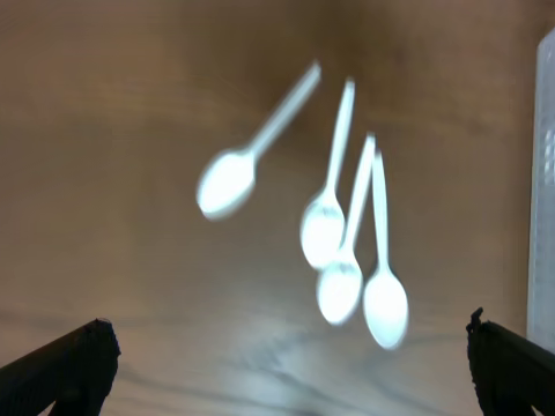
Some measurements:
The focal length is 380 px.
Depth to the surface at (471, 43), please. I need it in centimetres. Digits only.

33.8

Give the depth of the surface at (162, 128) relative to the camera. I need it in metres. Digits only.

0.358

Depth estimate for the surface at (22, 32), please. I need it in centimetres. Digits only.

37.3

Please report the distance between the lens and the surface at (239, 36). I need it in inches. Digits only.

14.0

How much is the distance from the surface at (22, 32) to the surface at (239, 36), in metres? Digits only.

0.216

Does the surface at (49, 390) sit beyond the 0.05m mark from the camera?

yes

